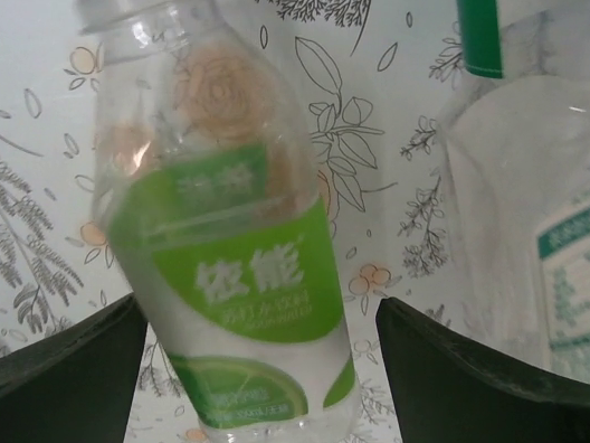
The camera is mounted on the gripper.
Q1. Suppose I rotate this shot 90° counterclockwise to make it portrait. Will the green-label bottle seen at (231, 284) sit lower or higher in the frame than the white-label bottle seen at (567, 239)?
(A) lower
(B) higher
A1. (A)

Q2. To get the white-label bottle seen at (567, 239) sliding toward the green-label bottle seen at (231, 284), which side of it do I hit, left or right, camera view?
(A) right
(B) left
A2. (A)

